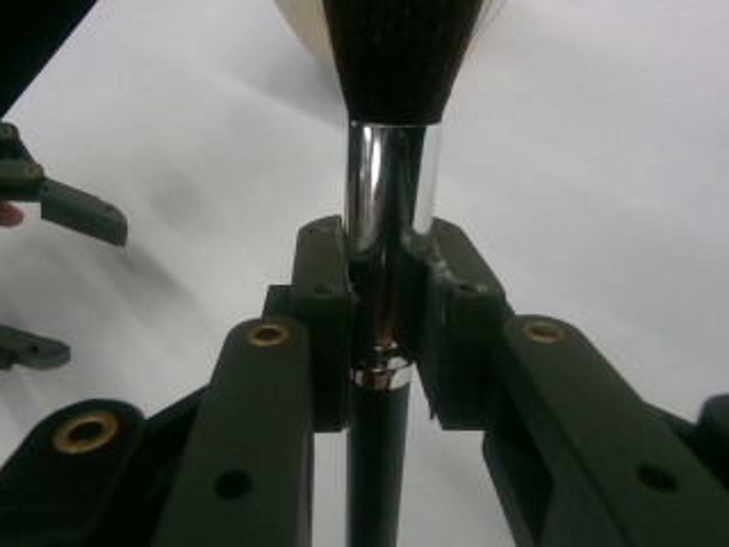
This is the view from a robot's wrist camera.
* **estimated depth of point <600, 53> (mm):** 216
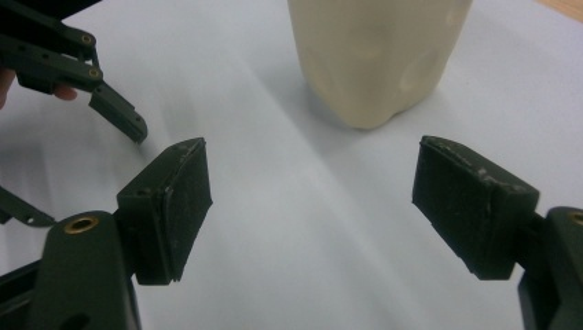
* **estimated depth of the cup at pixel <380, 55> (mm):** 148
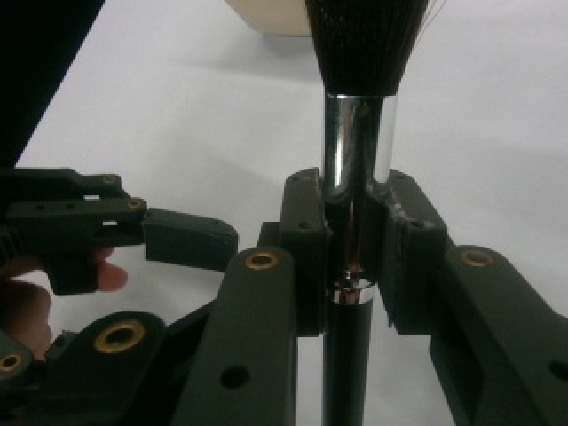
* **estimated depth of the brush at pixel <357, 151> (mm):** 85
